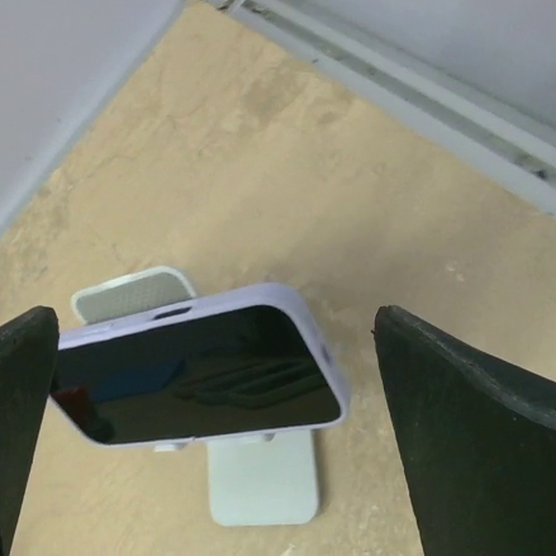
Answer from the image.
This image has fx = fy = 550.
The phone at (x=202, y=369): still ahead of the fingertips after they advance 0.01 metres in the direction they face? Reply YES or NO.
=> YES
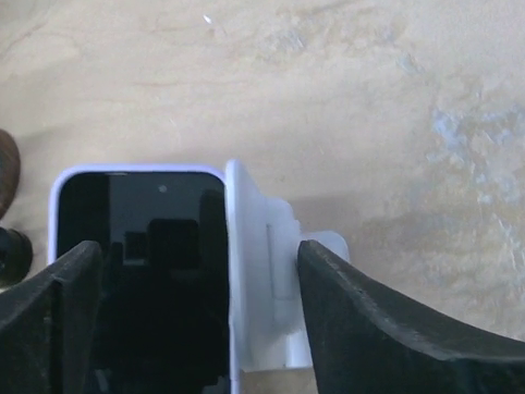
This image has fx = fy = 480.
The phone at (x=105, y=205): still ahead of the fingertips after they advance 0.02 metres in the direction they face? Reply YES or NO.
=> YES
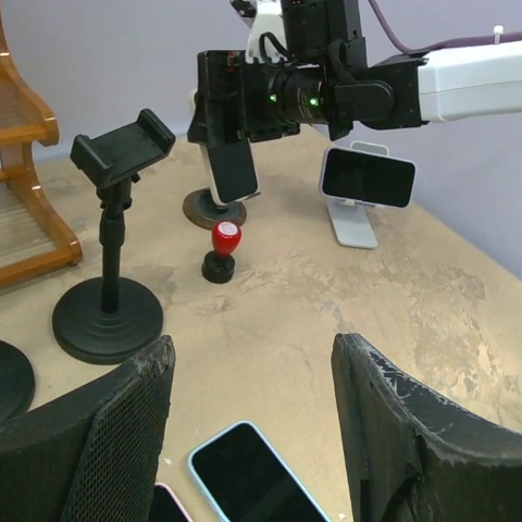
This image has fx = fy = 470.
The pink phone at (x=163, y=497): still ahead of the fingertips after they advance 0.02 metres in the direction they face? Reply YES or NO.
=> YES
